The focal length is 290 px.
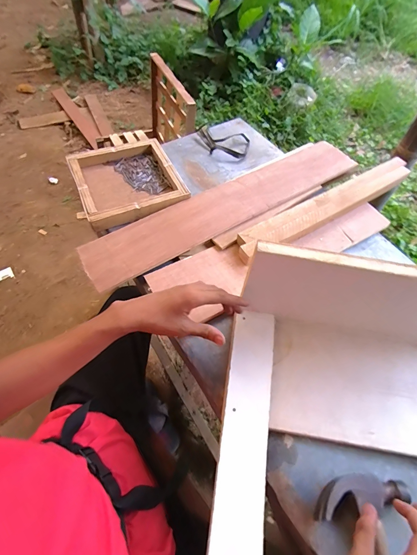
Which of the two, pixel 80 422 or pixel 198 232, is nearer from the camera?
pixel 80 422

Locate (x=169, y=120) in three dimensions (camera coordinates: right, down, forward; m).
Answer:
(-0.186, -0.745, 1.388)

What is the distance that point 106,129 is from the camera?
1914mm

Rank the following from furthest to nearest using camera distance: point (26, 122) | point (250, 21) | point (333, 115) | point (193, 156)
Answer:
1. point (333, 115)
2. point (26, 122)
3. point (250, 21)
4. point (193, 156)

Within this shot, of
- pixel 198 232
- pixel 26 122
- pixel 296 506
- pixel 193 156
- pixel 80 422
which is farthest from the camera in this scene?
pixel 26 122

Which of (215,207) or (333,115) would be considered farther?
(333,115)

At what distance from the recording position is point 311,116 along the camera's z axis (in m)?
1.93

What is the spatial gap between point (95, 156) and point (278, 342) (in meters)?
0.63

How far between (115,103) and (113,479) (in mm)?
2302

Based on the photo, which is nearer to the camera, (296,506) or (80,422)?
(296,506)

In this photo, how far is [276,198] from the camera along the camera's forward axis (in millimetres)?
670

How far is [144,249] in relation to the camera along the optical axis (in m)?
0.58

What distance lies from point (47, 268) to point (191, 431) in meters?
0.92

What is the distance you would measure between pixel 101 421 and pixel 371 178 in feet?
2.59

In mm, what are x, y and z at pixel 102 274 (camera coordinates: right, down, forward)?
(-201, -7, 553)

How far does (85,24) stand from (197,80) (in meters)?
0.84

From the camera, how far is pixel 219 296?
15.62 inches

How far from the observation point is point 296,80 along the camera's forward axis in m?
2.05

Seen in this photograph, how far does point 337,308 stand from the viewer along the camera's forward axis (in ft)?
1.66

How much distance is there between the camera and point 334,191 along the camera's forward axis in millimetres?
672

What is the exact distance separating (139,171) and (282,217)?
0.38 meters

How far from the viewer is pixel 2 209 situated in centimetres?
151.6

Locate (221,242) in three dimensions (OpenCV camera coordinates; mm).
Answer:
(27, -72, 603)
